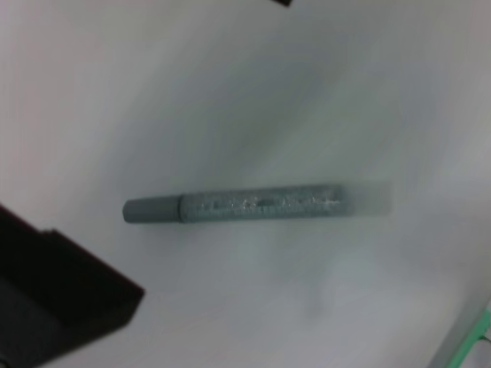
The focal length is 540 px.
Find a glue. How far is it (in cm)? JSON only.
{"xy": [237, 206], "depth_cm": 24.5}
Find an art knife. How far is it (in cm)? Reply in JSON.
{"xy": [483, 339], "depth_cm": 20.7}
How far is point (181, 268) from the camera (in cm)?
26.4
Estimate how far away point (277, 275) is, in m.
0.247
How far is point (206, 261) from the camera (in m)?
0.259
